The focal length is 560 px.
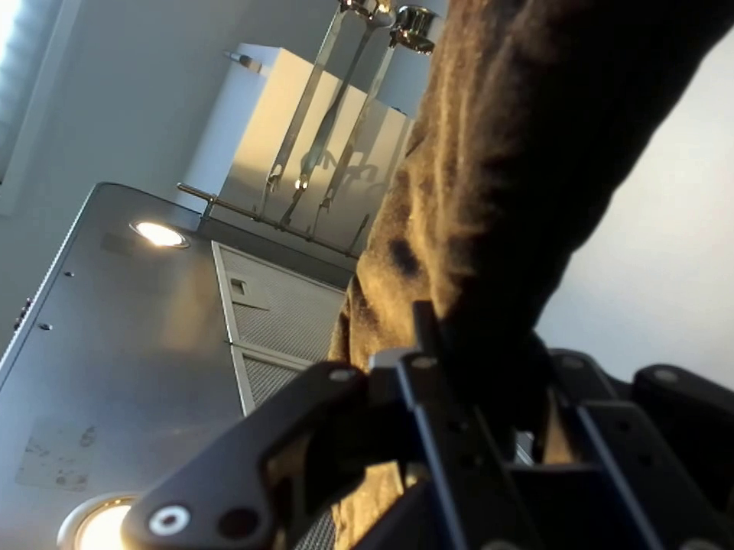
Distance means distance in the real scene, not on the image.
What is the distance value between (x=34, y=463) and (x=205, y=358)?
170 mm

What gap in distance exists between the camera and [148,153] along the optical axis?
4.430 ft

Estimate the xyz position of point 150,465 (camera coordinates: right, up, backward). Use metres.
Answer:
(-0.114, -0.100, -0.293)

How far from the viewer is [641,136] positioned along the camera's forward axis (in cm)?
10.9

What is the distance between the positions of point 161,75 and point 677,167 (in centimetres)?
113.7

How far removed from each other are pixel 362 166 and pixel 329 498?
2.550 ft

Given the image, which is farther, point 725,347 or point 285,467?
point 725,347

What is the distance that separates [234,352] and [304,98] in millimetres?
446

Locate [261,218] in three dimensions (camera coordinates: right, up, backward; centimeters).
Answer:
(-15.0, 8.1, -79.7)

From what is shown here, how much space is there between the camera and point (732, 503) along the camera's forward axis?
0.10m

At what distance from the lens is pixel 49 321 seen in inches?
14.62

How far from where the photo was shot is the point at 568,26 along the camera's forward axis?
10.1 cm

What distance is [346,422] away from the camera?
112 millimetres

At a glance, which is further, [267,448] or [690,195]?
[690,195]

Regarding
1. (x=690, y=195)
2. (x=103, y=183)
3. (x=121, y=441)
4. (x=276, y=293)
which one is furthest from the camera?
(x=103, y=183)

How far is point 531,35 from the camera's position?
105 mm

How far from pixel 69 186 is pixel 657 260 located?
4.208ft

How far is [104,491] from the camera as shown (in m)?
0.26

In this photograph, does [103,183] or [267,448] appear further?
[103,183]

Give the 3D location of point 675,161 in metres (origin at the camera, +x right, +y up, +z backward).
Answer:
(0.293, 0.108, -0.537)

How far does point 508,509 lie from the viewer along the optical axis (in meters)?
0.07

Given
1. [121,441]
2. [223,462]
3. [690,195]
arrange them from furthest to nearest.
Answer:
[690,195] → [121,441] → [223,462]

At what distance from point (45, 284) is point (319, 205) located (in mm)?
464
